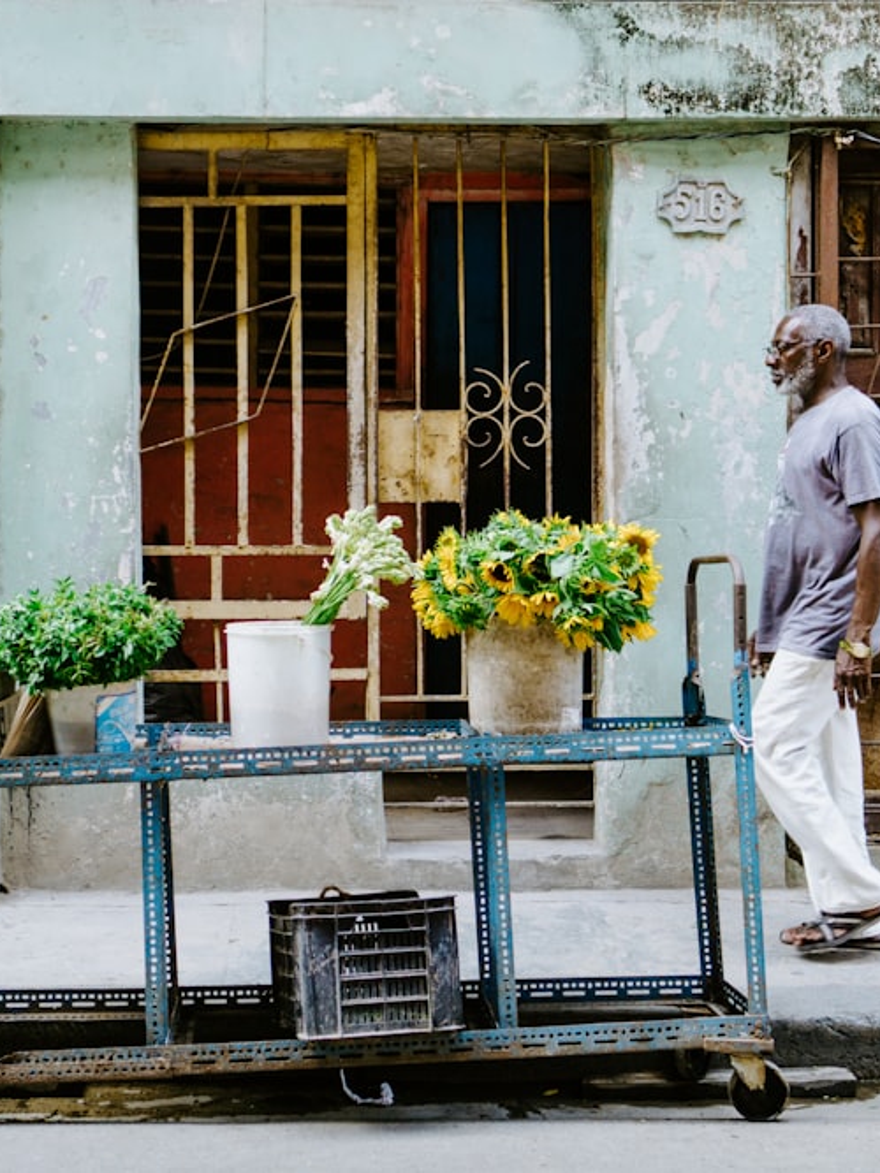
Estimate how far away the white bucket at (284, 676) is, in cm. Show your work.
Edges: (278, 621), (278, 747)
Real size ≈ 33.2 cm
Size in the image = 747 - 621 = 126 px
Focal length ≈ 1640 px
Distance = focal length · real size / size in the image = 1640 · 33.2 / 126 = 432.1 cm
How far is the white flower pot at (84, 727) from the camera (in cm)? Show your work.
Edges: (49, 724), (142, 712)
Real size ≈ 24.9 cm
Size in the image = √((142 - 49)² + (724 - 712)²) = 94 px
Distance = focal length · real size / size in the image = 1640 · 24.9 / 94 = 434.4 cm
